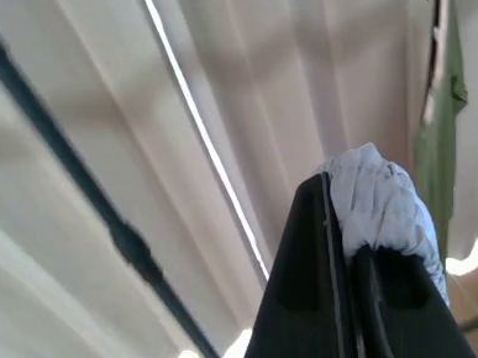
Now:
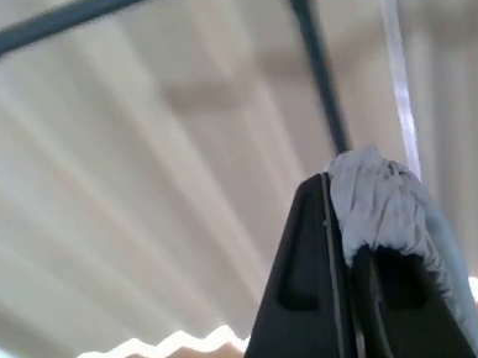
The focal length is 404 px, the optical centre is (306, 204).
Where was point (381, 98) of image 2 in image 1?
[178, 137]
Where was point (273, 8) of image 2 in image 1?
[33, 49]
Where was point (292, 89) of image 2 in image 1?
[76, 133]
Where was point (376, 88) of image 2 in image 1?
[169, 128]
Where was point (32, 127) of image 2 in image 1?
out of view
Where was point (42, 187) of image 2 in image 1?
out of view
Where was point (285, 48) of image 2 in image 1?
[59, 91]
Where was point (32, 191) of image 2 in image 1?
out of view
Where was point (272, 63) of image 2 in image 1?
[46, 107]
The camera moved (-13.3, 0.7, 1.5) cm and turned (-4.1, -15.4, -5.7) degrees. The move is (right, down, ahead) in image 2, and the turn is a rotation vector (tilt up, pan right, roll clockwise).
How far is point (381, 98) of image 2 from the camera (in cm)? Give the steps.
Match in image 1: (178, 137)
Lens distortion: small
Without the rotation = (178, 137) rotated by (4.1, 15.4, 5.7) degrees = (298, 104)
Shift in x = 298 − 381 = -83 px
Pixels from centre = 298 − 306 = -8 px
Depth = (focal length × move right − pixels from centre × move ahead) ÷ shift = (404 × (-13.3) − (-8) × 1.5) ÷ (-83) = (-5373.2 − (-12)) ÷ (-83) = -5361.2 ÷ (-83) = 64.6 cm
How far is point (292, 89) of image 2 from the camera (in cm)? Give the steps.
Match in image 1: (76, 133)
Lens distortion: small
Without the rotation = (76, 133) rotated by (4.1, 15.4, 5.7) degrees = (209, 96)
Shift in x = 209 − 292 = -83 px
Pixels from centre = 209 − 306 = -97 px
Depth = (focal length × move right − pixels from centre × move ahead) ÷ shift = (404 × (-13.3) − (-97) × 1.5) ÷ (-83) = (-5373.2 − (-145.5)) ÷ (-83) = -5227.7 ÷ (-83) = 63.0 cm
